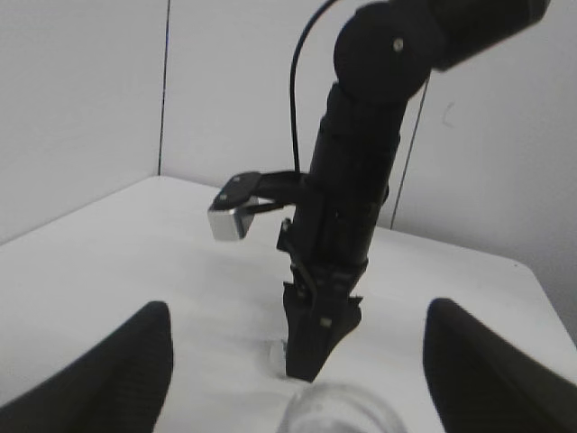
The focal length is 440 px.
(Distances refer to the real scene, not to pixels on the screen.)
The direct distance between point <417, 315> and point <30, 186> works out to 42 cm.
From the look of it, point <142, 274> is 44 cm from the camera.
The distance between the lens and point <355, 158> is 26 cm.
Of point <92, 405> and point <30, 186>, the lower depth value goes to point <92, 405>.
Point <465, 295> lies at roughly 49 cm from the camera.
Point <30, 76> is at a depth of 45 cm.
